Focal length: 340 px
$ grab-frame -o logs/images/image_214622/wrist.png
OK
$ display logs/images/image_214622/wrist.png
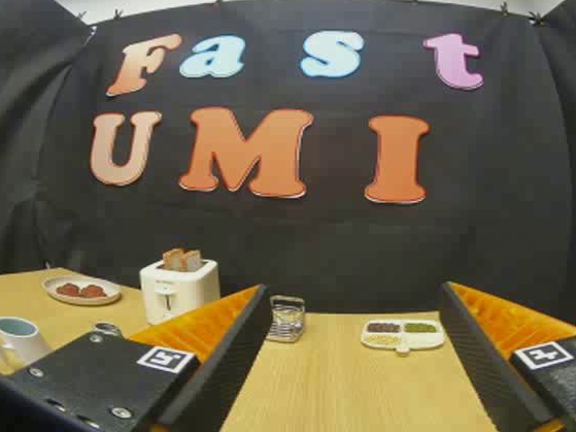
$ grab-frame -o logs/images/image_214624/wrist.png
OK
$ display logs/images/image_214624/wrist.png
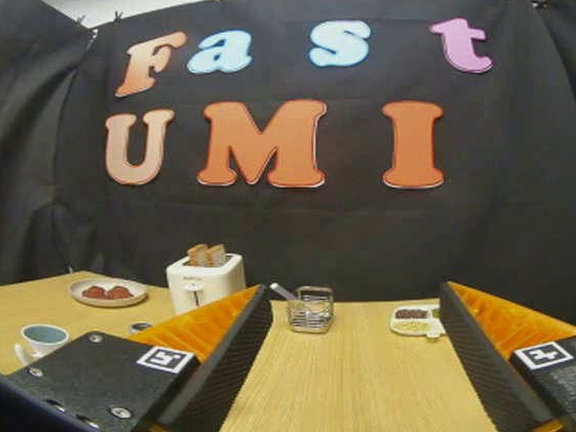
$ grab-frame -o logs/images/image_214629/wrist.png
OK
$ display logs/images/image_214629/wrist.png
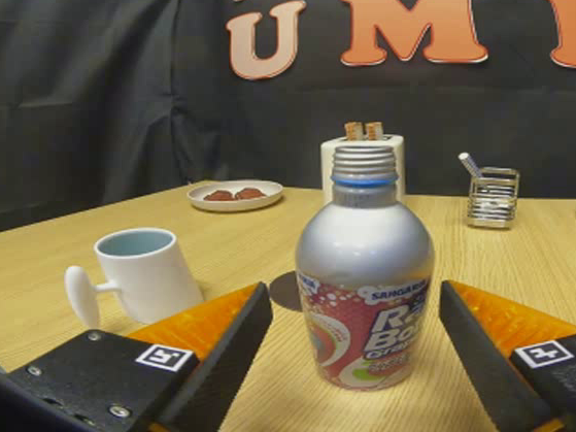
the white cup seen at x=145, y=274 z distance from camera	24.9 centimeters
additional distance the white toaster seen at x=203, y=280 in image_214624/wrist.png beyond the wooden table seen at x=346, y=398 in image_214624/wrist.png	21.6 centimeters
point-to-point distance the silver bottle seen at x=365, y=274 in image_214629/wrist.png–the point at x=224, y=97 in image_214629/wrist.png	98.0 centimeters
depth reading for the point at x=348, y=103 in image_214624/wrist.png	86.4 centimeters
